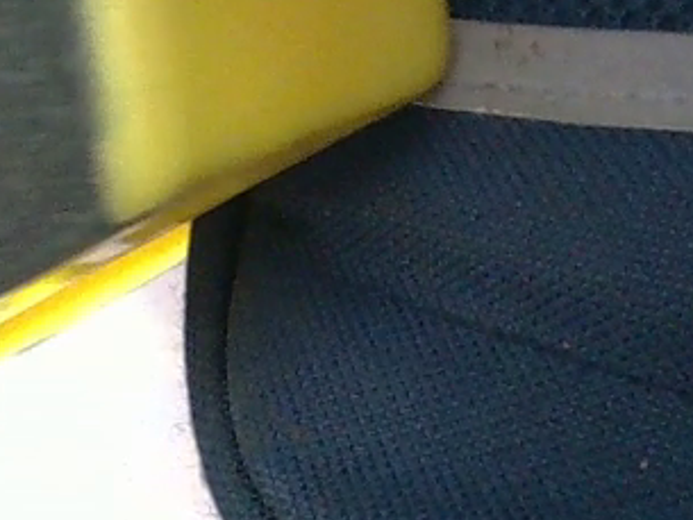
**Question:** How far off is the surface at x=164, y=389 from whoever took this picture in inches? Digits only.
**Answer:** 12.0

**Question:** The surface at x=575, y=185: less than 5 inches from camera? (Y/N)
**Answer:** Y

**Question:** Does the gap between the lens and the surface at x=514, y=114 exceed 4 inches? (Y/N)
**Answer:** N

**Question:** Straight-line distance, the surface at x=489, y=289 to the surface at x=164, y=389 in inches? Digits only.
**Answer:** 9.5

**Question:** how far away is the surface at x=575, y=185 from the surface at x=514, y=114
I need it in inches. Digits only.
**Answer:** 0.3

